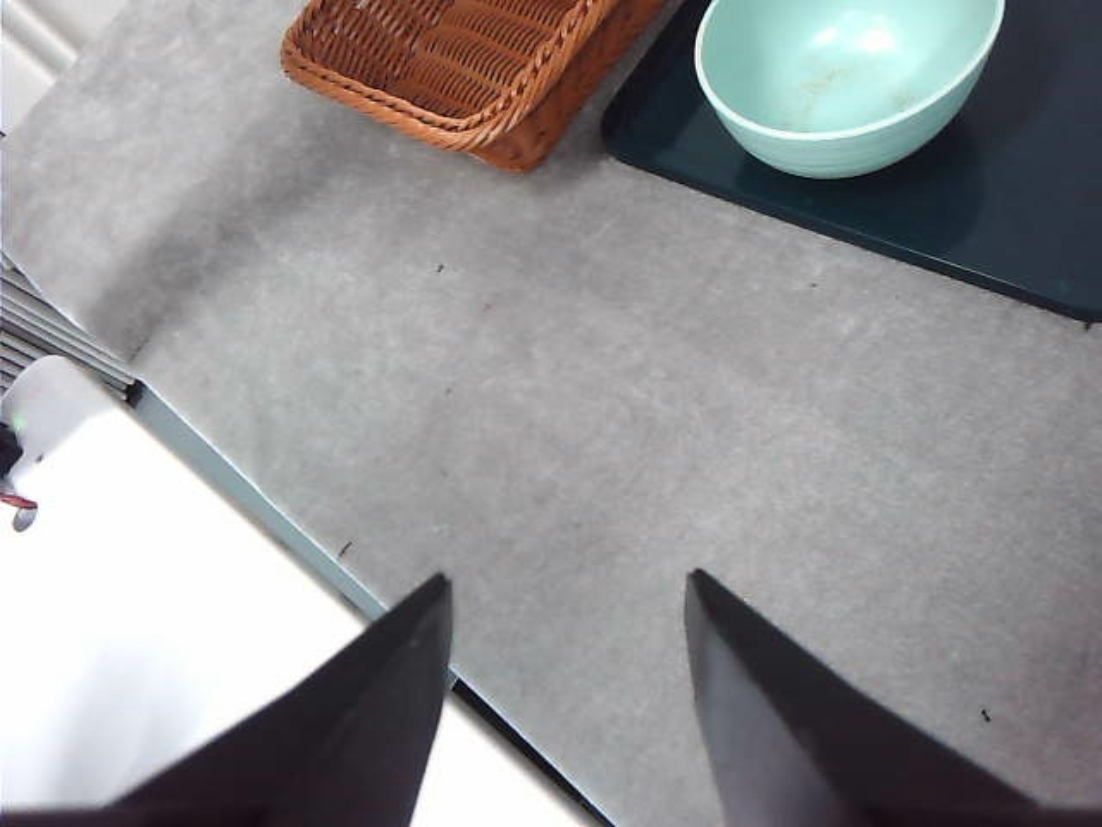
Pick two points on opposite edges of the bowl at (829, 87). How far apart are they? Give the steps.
Real span ≈ 10.1 cm
Opposite edges: (703, 89), (970, 89)
Span in pixels = 970 - 703 = 267 px
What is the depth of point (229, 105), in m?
0.559
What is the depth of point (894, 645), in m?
0.275
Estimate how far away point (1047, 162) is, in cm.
32.1
